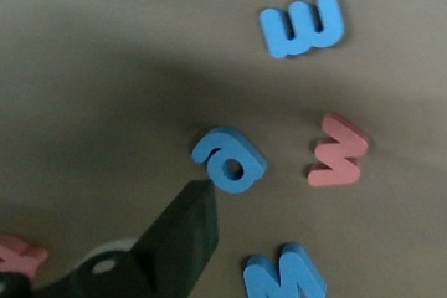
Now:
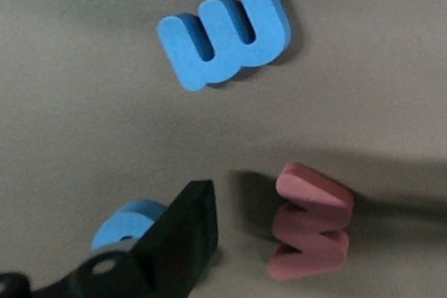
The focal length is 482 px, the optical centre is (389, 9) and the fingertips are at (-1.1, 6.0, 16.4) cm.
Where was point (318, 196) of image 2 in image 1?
[348, 134]
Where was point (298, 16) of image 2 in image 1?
[350, 19]
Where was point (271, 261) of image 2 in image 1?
[310, 172]
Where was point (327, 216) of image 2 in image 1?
[352, 148]
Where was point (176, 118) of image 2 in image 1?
[260, 74]
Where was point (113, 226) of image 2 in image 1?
[208, 141]
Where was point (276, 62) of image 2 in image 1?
[332, 46]
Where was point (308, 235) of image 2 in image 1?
[337, 158]
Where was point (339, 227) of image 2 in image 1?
[359, 156]
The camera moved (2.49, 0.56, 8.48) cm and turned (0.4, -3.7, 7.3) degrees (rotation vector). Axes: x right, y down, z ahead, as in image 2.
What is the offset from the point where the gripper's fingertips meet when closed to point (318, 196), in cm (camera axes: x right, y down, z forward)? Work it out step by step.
Same point in image 1: (348, 134)
Lens distortion: small
Without the rotation = (348, 134) rotated by (-0.4, 3.7, -7.3) degrees = (395, 140)
Shift in x = 395 - 318 = 77 px
Pixels from centre = 395 - 389 = 6 px
Depth = (focal length × move right - pixels from centre × move ahead) / shift = (482 × 2.49 - 6 × 8.48) / 77 = (1200.18 - 50.88) / 77 = 1149.3 / 77 = 14.9 cm
Right of the camera = (x - centre x) × depth / focal length = (318 - 389) × 14.9 / 482 = -2.2 cm
Down from the camera = (y - centre y) × depth / focal length = (196 - 9) × 14.9 / 482 = 5.8 cm
Offset = (right, down, depth) - fingertips = (-2.2, 5.8, 14.9) - (-1.1, 6.0, 16.4) = (-1.1, -0.2, -1.5) cm
Between the fingers? yes
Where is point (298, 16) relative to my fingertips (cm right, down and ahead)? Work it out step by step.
Same point in image 1: (350, 19)
Lens distortion: small
Without the rotation = (350, 19) rotated by (-0.4, 3.7, -7.3) degrees = (383, 25)
Shift in x = 383 - 298 = 85 px
Pixels from centre = 383 - 389 = -6 px
Depth = (focal length × move right - pixels from centre × move ahead) / shift = (482 × 2.49 - (-6) × 8.48) / 85 = (1200.18 - (-50.88)) / 85 = 1251.06 / 85 = 14.7 cm
Right of the camera = (x - centre x) × depth / focal length = (298 - 389) × 14.7 / 482 = -2.8 cm
Down from the camera = (y - centre y) × depth / focal length = (16 - 9) × 14.7 / 482 = 0.2 cm
Offset = (right, down, depth) - fingertips = (-2.8, 0.2, 14.7) - (-1.1, 6.0, 16.4) = (-1.7, -5.8, -1.7) cm
Between the fingers? no
